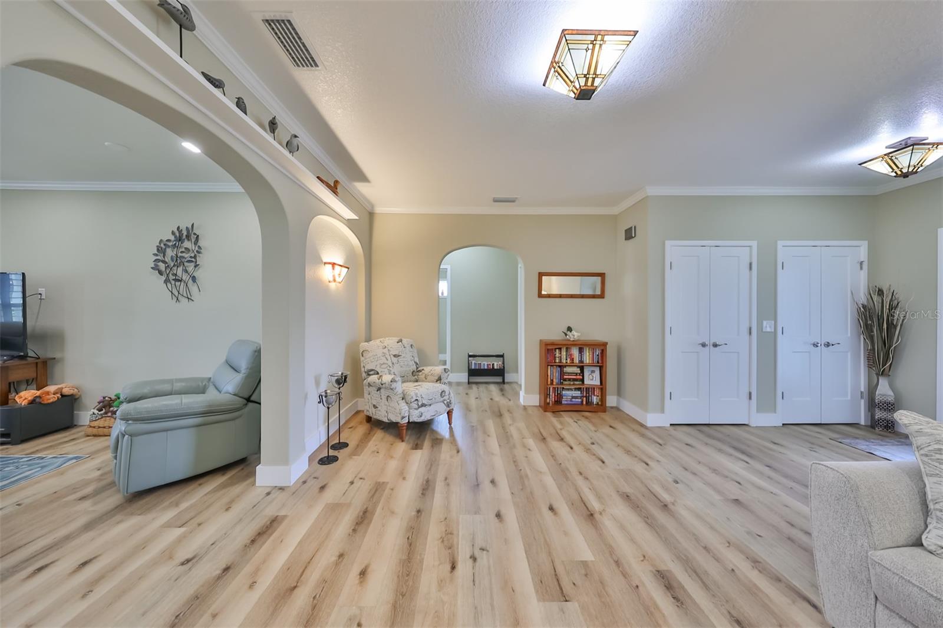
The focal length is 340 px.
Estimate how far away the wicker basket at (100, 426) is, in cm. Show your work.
Opposite edges: (86, 426), (112, 426)
Physical size ≈ 26.8 cm
Apparent size = 112 - 86 = 26 px
Distance from the camera = focal length × physical size / apparent size = 340 × 26.8 / 26 = 350.5 cm
